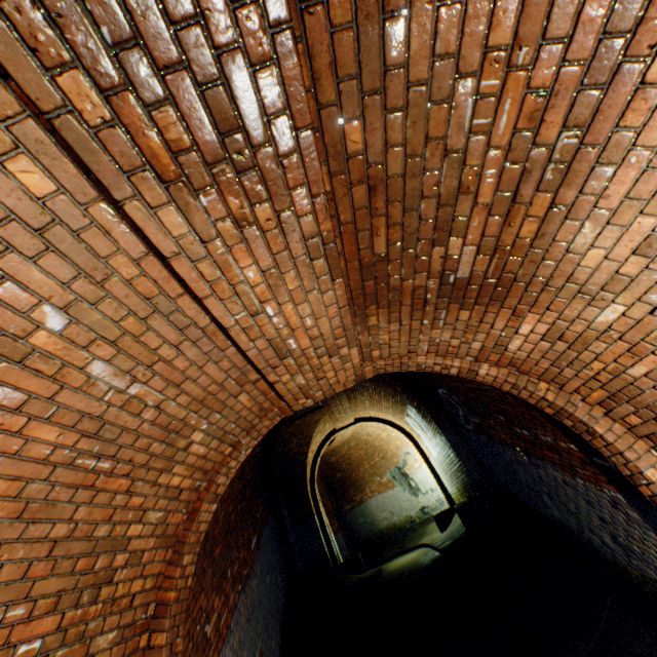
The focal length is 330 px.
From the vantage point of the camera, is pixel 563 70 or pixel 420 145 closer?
pixel 563 70

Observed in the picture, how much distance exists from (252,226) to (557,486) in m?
5.20

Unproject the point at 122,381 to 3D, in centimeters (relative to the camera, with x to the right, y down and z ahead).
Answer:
(-118, 30, 188)

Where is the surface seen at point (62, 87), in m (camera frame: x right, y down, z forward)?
(-0.77, -0.69, 0.95)

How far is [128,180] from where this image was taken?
3.92ft

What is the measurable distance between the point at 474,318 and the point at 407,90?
6.02ft

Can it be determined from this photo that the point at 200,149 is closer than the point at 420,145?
Yes

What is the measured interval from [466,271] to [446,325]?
72cm

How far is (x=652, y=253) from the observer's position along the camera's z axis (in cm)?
168

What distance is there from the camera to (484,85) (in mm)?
1315

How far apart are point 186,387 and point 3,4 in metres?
1.94

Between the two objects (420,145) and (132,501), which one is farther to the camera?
(132,501)

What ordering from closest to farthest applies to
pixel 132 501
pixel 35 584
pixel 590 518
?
pixel 35 584, pixel 132 501, pixel 590 518

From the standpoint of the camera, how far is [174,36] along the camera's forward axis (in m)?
0.96

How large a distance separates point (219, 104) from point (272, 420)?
291 cm

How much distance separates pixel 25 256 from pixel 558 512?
639cm

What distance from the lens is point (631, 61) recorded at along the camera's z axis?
116 cm

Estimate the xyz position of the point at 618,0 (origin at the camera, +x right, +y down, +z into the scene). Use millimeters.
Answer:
(931, -1053, 1055)

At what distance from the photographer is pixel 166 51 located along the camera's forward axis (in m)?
0.98

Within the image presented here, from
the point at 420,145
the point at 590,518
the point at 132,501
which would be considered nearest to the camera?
the point at 420,145

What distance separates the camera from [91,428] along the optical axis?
1856mm

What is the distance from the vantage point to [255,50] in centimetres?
105

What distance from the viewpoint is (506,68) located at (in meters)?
1.26
